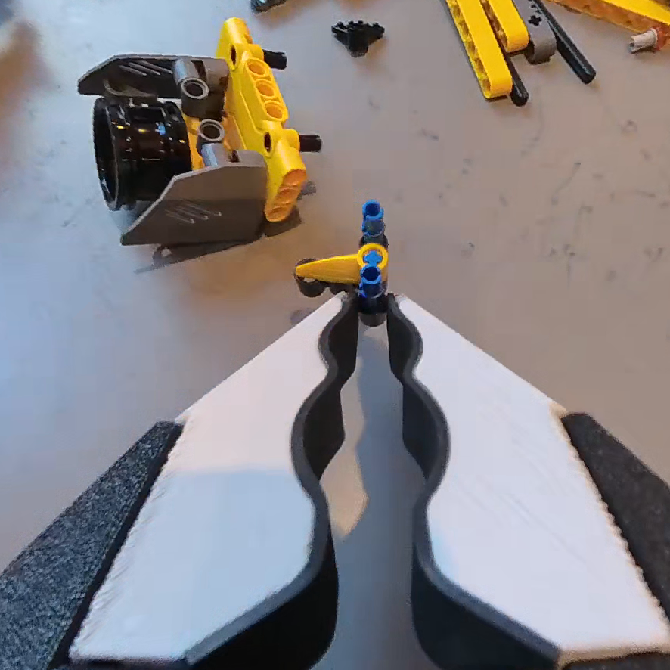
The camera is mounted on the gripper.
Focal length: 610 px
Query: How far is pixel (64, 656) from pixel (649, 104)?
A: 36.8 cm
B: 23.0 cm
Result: B
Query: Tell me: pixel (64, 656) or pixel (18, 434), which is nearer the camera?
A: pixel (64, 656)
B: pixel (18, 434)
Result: A
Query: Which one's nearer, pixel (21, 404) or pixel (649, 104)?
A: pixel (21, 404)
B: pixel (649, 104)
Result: A
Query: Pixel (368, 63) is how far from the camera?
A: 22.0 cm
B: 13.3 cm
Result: A
